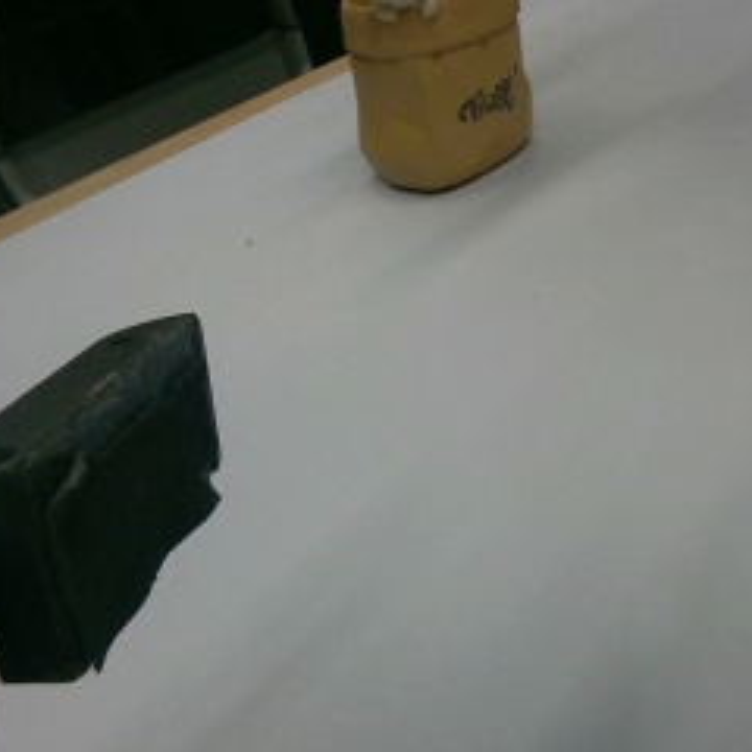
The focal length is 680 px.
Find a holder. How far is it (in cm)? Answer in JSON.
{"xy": [443, 95], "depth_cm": 28.4}
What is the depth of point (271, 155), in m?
0.39
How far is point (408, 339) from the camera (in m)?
0.23
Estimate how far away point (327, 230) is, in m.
0.31
